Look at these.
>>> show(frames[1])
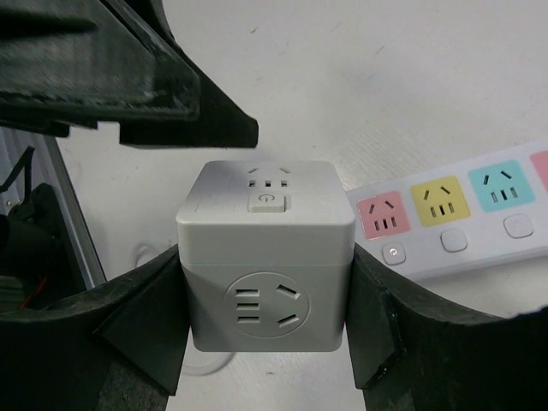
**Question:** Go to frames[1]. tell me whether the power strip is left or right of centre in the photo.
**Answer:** Right

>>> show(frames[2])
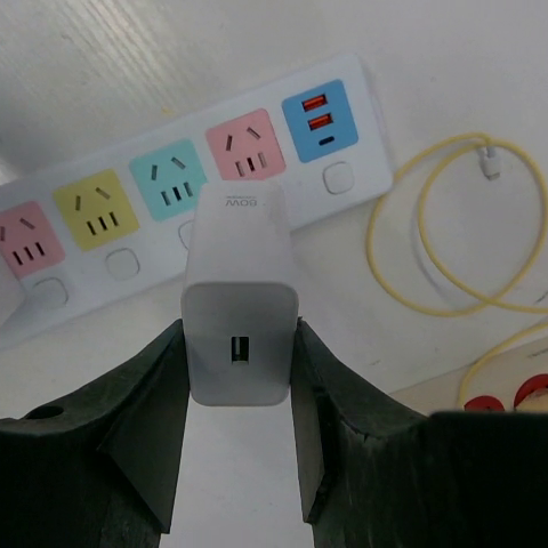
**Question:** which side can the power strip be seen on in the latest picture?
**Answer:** Left

